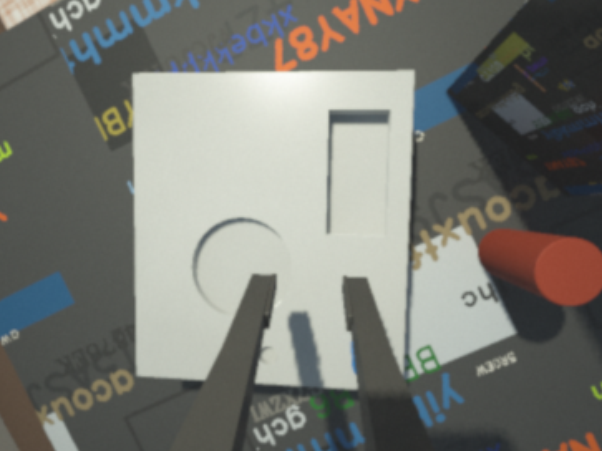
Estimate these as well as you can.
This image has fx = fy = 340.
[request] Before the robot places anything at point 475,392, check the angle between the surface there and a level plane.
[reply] 0 degrees
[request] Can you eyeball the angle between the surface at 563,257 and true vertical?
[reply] 90 degrees
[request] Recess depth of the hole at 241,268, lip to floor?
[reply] 0.4 centimetres
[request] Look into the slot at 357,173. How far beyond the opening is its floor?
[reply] 0.8 centimetres
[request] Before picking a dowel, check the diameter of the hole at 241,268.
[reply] 4.7 centimetres
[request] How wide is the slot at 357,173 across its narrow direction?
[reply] 2.7 centimetres
